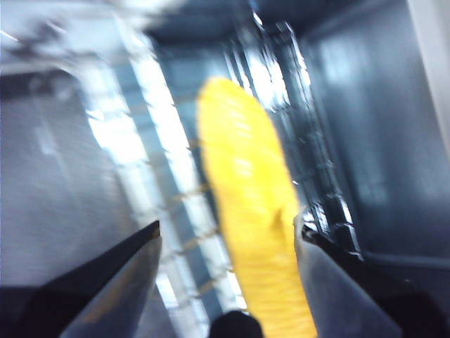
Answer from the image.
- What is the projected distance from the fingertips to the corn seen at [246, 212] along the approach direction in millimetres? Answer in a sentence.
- Looking down the gripper's axis, the fingertips are behind the corn seen at [246, 212] by 34 mm.
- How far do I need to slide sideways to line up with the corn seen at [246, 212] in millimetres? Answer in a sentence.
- Seen from the wrist camera, the corn seen at [246, 212] is offset from the fingertips by 9 mm to the right.
